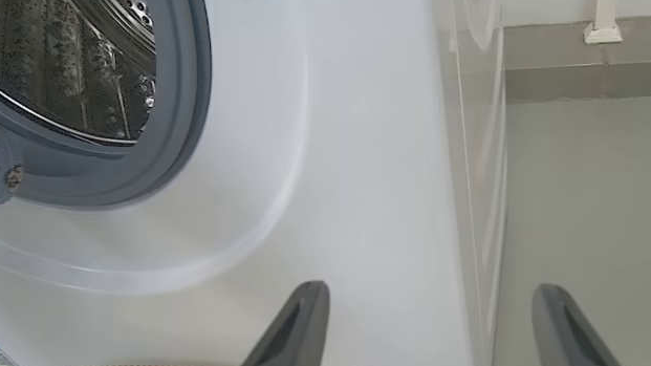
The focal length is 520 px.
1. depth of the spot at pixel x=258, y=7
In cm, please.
28.2 cm
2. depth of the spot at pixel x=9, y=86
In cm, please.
51.3 cm
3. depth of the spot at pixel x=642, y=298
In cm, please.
53.7 cm
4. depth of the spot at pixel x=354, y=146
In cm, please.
29.0 cm
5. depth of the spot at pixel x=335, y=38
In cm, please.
25.6 cm
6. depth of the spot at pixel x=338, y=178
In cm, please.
30.8 cm
